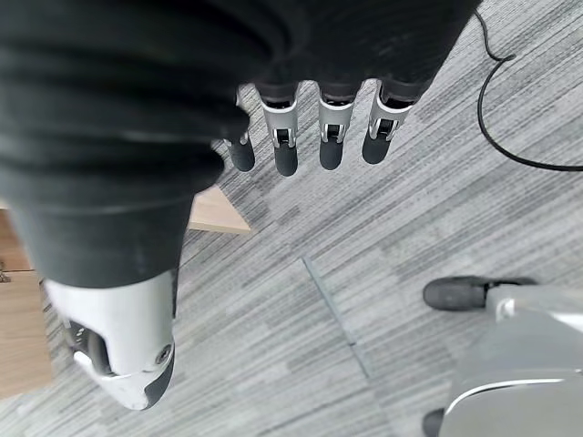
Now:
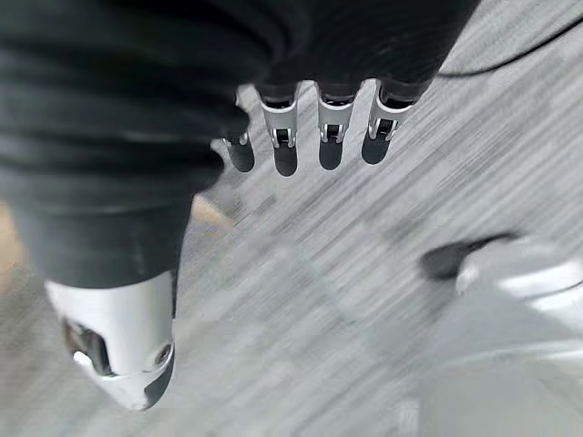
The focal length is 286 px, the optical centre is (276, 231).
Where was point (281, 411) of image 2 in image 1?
[279, 403]
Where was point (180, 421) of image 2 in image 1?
[199, 386]
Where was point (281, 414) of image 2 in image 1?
[279, 405]
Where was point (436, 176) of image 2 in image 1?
[469, 215]
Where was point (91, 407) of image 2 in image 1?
hidden
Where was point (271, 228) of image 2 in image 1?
[289, 239]
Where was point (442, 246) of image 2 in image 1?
[458, 292]
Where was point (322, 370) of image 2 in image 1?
[319, 379]
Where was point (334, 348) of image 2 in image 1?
[332, 363]
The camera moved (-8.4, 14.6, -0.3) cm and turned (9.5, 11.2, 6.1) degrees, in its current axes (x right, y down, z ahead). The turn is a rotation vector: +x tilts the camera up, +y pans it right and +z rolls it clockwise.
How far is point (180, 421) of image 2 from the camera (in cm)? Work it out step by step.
Same point in image 1: (199, 386)
Lens distortion: small
With the camera's turn undone = (199, 386) rotated by (-9.5, -11.2, -6.1) degrees = (145, 482)
Shift in y = 482 - 421 = 61 px
Pixels from centre = 482 - 231 = 251 px
Depth = (focal length × move down - pixels from centre × move ahead) / shift = (286 × 14.6 - 251 × (-0.3)) / 61 = (4175.6 - (-75.3)) / 61 = 4250.9 / 61 = 69.7 cm
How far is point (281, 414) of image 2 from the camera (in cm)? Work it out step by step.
Same point in image 1: (279, 405)
Lens distortion: small
With the camera's turn undone = (279, 405) rotated by (-9.5, -11.2, -6.1) degrees = (243, 482)
Shift in y = 482 - 414 = 68 px
Pixels from centre = 482 - 231 = 251 px
Depth = (focal length × move down - pixels from centre × move ahead) / shift = (286 × 14.6 - 251 × (-0.3)) / 68 = (4175.6 - (-75.3)) / 68 = 4250.9 / 68 = 62.5 cm
